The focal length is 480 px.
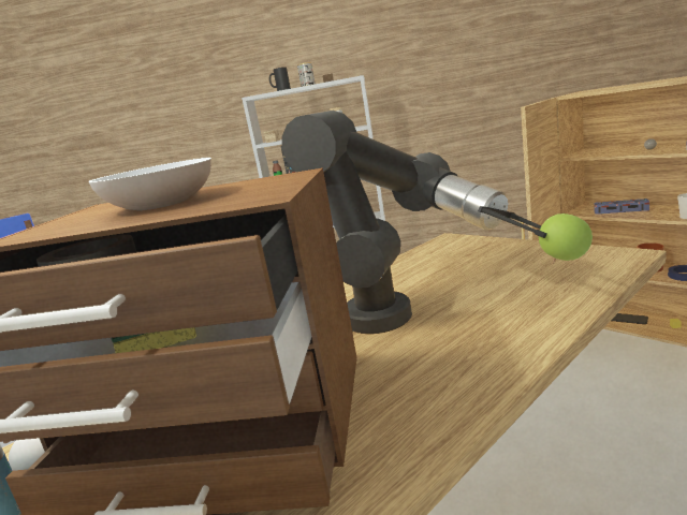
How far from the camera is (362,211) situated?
0.880 m

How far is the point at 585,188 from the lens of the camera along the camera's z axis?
212.7 centimetres

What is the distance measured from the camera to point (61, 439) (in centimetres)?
62.8

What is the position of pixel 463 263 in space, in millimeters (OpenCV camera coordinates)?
(296, 15, 1196)

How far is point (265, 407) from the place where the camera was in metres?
0.414

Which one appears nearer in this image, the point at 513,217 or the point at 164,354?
the point at 164,354

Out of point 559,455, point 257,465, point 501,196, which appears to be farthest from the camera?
point 559,455

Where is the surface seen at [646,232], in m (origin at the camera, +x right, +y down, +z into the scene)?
(1.253, -0.104, 1.996)

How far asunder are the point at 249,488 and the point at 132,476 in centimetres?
13.1

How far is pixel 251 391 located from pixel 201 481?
0.622ft

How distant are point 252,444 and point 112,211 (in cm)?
37.0

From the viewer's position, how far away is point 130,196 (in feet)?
1.906

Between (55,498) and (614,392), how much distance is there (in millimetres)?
1670

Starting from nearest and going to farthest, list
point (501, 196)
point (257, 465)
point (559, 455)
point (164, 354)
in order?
point (164, 354), point (257, 465), point (501, 196), point (559, 455)

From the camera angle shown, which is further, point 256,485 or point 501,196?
point 501,196

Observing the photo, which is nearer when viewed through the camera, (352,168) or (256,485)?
(256,485)

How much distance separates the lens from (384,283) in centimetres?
91.5

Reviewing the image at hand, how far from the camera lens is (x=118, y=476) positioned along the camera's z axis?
53.3 centimetres

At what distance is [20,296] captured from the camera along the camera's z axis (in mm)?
430

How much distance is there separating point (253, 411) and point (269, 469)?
5.23 inches

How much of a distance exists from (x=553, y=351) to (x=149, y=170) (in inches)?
26.31

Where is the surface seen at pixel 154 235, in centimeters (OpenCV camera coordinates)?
(-27.0, -3.1, 68.9)

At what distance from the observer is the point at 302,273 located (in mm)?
514
